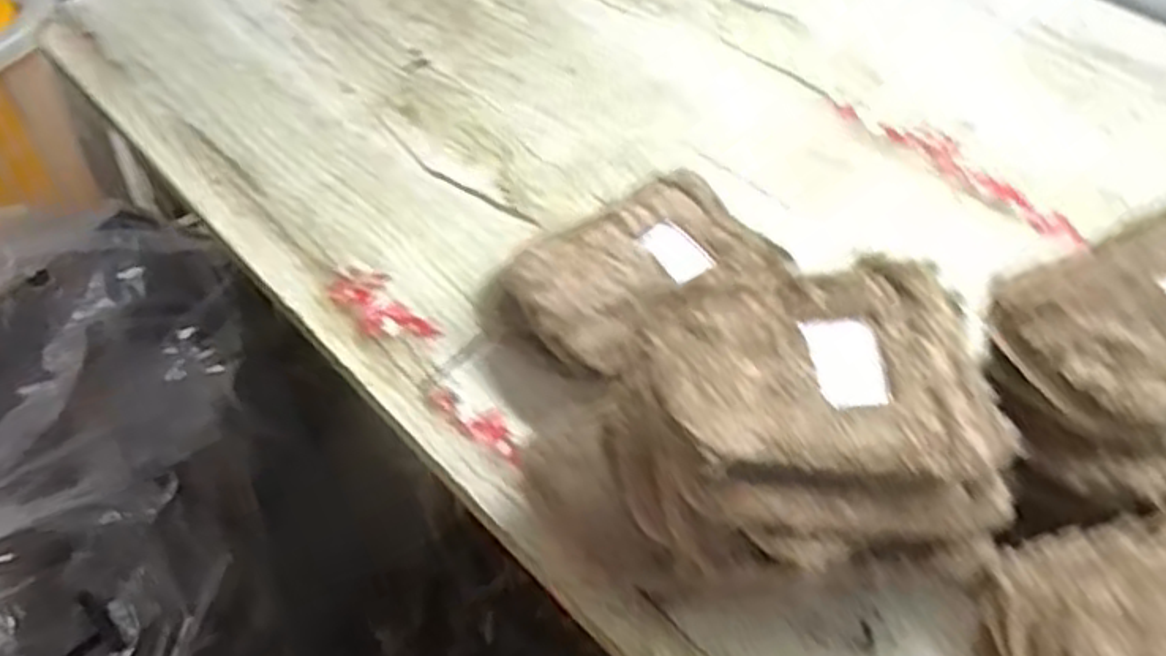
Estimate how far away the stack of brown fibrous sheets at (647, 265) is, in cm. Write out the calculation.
Edge pixels: (514, 329), (721, 200)
Physical size: about 12.8 cm
Size in pixels = sqrt((721 - 514)^2 + (329 - 200)^2) = 244 px
Focal length: about 960 px
Distance = focal length * physical size / size in pixels = 960 * 12.8 / 244 = 50.4 cm
